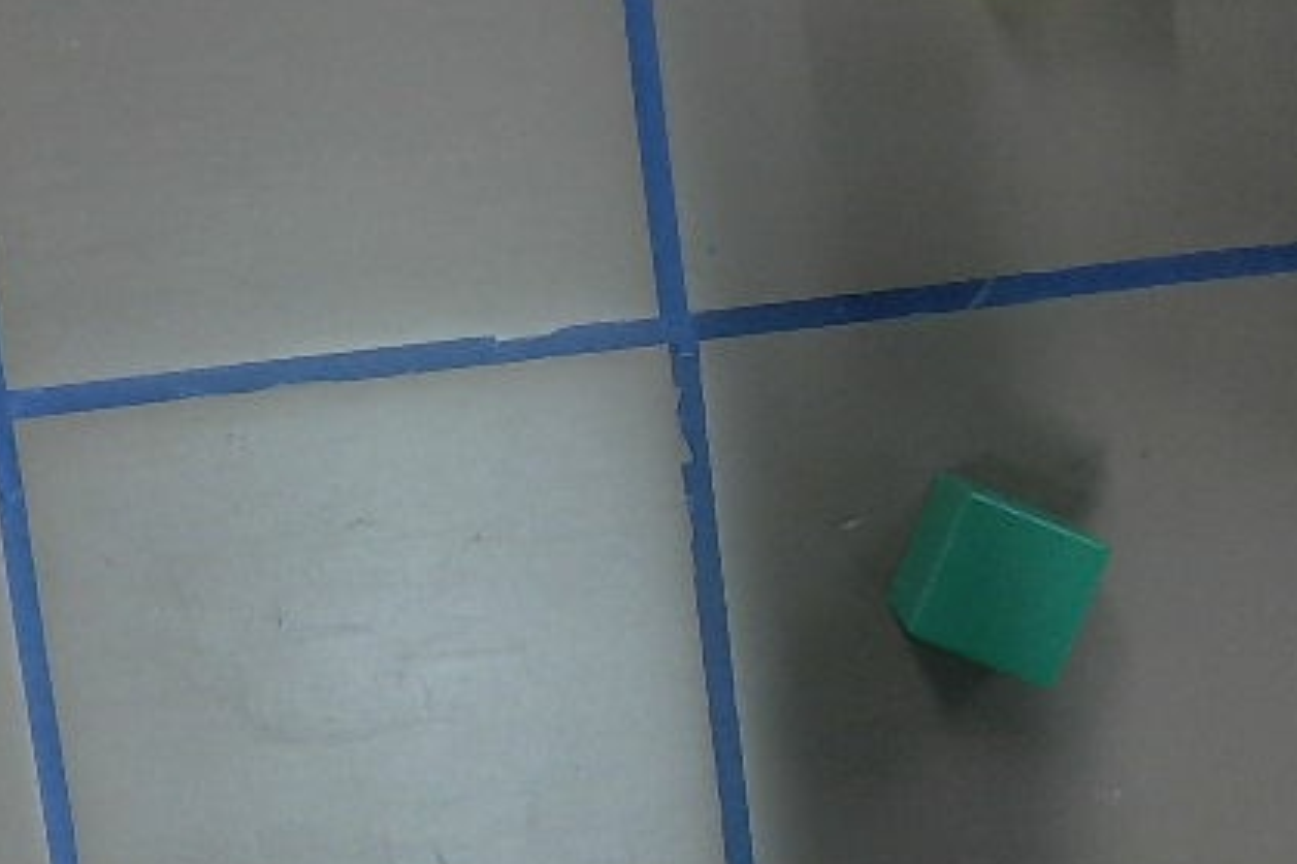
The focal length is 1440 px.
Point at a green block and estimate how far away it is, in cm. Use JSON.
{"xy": [992, 586], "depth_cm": 45.4}
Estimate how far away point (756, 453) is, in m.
0.503
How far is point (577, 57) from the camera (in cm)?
49.1
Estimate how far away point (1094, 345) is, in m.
0.496
